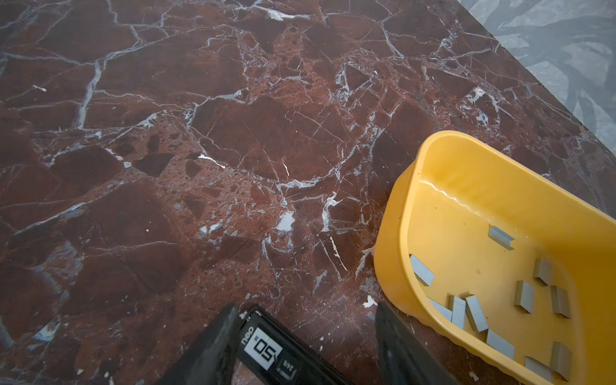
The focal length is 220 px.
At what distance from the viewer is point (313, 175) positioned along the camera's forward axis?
9.00 inches

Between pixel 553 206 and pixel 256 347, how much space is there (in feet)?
0.97

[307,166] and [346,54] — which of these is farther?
[346,54]

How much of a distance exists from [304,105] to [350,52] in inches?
5.17

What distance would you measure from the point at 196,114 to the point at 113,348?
19.3cm

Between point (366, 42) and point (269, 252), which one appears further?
point (366, 42)

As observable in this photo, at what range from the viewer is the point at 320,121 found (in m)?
0.26

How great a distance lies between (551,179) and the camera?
31.0 cm

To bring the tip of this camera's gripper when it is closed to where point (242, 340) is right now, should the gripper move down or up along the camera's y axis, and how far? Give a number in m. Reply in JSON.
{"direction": "down", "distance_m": 0.040}

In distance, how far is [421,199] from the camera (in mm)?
241

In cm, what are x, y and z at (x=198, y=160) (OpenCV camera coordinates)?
(-10.5, -2.7, 20.8)

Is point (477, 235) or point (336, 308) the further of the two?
point (477, 235)

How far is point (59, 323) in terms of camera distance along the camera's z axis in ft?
0.47

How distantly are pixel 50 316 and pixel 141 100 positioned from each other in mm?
180

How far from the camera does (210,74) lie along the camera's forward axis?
0.821 ft

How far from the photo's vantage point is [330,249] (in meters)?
0.20

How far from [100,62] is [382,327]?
333mm

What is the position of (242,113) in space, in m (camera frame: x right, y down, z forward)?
(-0.072, -0.081, 0.239)

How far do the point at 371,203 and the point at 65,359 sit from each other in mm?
257

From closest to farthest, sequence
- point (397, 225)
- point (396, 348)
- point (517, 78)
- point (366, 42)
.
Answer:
point (396, 348) < point (397, 225) < point (366, 42) < point (517, 78)

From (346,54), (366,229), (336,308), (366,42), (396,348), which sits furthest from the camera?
(366,42)

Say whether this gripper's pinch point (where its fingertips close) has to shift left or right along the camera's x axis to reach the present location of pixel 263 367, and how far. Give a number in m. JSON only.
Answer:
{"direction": "left", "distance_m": 0.027}

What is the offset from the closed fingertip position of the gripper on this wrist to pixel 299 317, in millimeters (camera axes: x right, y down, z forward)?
(-5, 44, 81)

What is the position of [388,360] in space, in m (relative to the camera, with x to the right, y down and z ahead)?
(0.030, 0.058, 0.080)

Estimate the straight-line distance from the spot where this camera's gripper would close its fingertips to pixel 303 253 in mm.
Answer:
101

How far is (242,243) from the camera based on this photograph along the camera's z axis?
0.19m

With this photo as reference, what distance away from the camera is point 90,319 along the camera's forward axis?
0.15m
